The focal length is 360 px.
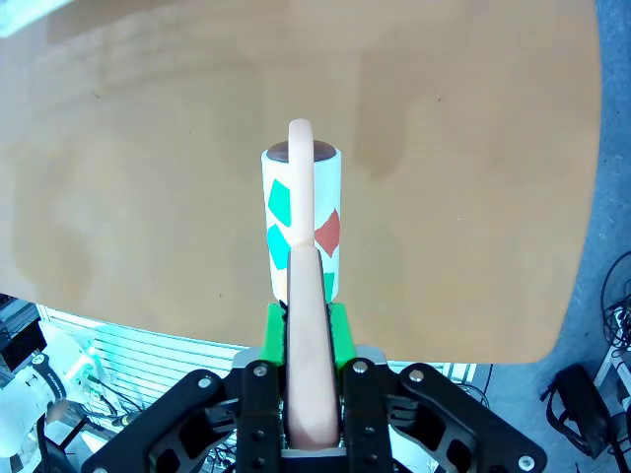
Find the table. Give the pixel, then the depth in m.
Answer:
[149, 148], 0.410 m

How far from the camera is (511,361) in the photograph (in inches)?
17.35

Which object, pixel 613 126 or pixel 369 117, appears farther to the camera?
pixel 613 126

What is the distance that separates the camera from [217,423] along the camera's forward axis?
0.102 m

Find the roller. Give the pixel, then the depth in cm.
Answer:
(301, 222), 17.1 cm

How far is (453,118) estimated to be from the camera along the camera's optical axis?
334mm

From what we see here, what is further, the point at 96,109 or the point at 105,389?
the point at 105,389

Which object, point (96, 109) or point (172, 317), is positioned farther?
point (172, 317)

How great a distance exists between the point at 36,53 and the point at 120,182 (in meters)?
0.288

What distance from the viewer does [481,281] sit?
0.398 metres

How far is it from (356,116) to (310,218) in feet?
0.726

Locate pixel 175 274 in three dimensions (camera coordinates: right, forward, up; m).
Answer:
(-0.199, 0.478, -0.045)

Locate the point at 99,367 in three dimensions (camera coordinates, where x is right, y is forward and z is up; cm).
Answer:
(-54.7, 74.7, -31.3)

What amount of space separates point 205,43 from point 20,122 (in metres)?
0.397

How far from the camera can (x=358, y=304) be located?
0.441 meters

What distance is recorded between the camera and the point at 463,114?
1.081 ft

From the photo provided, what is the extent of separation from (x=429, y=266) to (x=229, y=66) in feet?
1.057

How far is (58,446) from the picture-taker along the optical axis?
212.9 cm

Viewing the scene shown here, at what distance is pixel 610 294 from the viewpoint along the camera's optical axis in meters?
1.330
